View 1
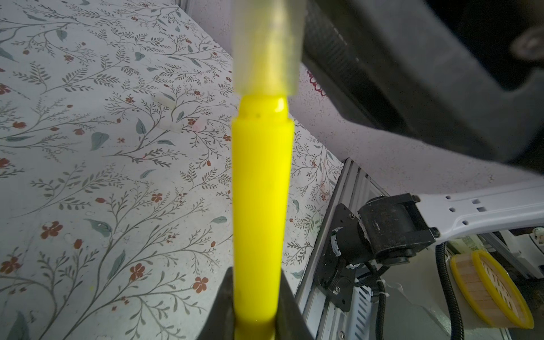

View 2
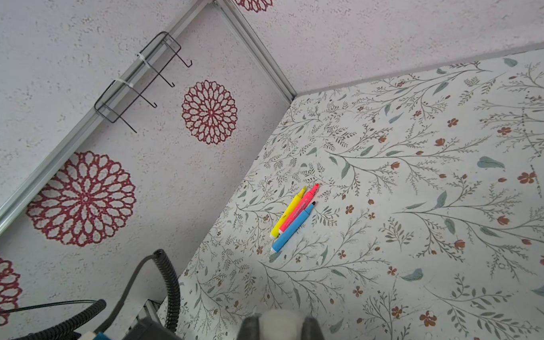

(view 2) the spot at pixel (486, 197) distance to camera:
13 inches
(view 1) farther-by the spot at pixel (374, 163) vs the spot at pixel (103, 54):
8 inches
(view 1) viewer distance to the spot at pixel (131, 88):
14 inches
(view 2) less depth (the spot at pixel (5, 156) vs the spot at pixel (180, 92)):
The spot at pixel (5, 156)
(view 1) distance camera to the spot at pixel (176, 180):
12 inches
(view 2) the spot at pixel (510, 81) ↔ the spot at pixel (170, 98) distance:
28 inches
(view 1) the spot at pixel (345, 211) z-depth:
17 inches
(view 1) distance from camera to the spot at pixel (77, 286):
7 inches
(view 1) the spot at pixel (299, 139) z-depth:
21 inches
